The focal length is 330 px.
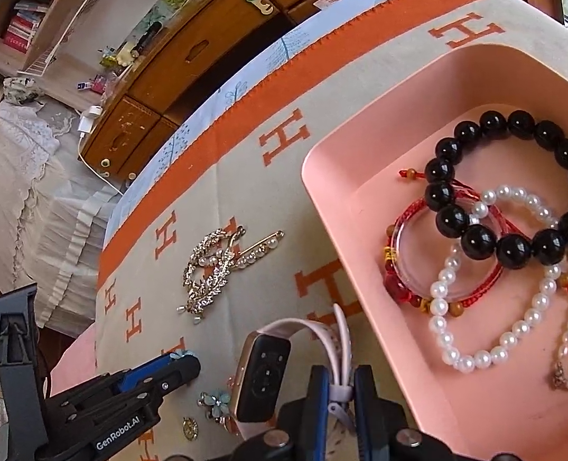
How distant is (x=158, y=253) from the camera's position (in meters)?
0.347

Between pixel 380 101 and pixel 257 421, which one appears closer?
pixel 257 421

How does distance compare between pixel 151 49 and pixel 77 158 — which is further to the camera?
pixel 77 158

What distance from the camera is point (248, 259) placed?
9.04 inches

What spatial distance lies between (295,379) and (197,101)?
1.011 meters

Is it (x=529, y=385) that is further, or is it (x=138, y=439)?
(x=138, y=439)

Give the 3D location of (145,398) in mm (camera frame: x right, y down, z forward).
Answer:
(-87, 93, 161)

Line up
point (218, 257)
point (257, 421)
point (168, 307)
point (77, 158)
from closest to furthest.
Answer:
point (257, 421), point (218, 257), point (168, 307), point (77, 158)

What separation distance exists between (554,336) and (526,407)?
0.107 feet

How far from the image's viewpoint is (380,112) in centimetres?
15.3

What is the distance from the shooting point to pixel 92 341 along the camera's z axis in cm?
82.0

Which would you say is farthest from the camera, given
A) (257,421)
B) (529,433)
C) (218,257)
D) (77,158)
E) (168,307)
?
(77,158)

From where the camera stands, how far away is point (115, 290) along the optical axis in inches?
16.43

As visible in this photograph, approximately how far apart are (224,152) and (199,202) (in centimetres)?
5.7

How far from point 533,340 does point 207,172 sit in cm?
31.6

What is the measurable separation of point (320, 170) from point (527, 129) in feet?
0.365

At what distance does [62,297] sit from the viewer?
1.504 meters

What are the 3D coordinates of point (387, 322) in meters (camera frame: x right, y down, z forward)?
(0.039, 0.035, 0.115)

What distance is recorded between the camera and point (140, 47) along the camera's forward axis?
1066 millimetres

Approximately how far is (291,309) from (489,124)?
0.155 meters

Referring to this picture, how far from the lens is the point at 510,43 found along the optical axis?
158 mm

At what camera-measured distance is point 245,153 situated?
295 mm

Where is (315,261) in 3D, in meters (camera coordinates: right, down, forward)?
(0.019, 0.018, 0.194)
